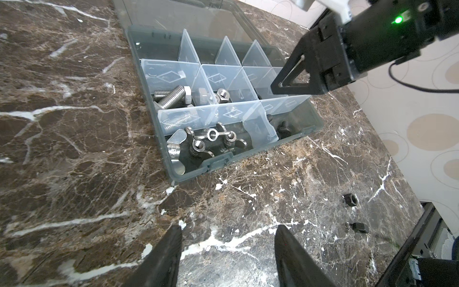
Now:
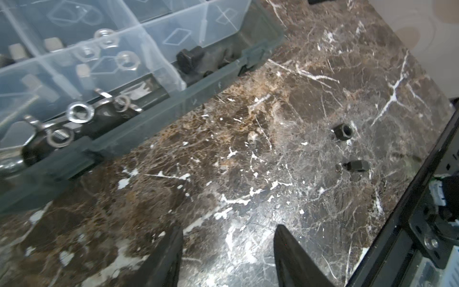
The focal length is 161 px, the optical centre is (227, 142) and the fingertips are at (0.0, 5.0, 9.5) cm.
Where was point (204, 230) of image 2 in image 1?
[262, 238]
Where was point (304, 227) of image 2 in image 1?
[324, 262]
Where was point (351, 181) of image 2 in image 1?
[355, 239]
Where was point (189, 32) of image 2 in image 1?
[271, 107]
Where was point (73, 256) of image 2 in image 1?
[185, 225]
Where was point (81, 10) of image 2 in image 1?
[220, 79]
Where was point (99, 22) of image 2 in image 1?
[220, 84]
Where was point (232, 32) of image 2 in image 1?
[287, 111]
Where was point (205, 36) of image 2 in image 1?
[275, 110]
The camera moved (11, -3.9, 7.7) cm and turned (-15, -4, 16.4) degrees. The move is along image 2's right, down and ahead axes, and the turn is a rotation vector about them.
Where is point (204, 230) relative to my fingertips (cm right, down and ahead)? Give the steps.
Same point in image 1: (262, 238)
Lens distortion: small
Without the rotation = (262, 238) rotated by (15, 4, -16.4) degrees = (288, 176)
Shift in x = 288 - 204 = 84 px
Pixels from centre = 288 - 227 = 61 px
Depth = (focal length * move right - pixels from centre * move ahead) / shift = (161 * 11 - 61 * 7.7) / 84 = (1771 - 469.7) / 84 = 1301.3 / 84 = 15.5 cm
Right of the camera ≈ -2.2 cm
Down from the camera ≈ 8.0 cm
From the fingertips = (right, down, depth) - fingertips = (-2.2, 8.0, 15.5) - (0.0, 5.0, 9.5) = (-2.2, 3.0, 6.0) cm
Would closing now pinch that exact spot? no
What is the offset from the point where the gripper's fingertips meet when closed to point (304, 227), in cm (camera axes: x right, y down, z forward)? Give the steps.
Same point in image 1: (324, 262)
Lens distortion: small, but non-square pixels can throw off triangulation
Depth ≈ 18.7 cm
Right of the camera ≈ 9.0 cm
Down from the camera ≈ 9.3 cm
From the fingertips = (right, down, depth) - fingertips = (9.0, 9.3, 18.7) - (0.0, 5.0, 9.5) = (9.0, 4.3, 9.2) cm
Would closing now pinch that exact spot? no
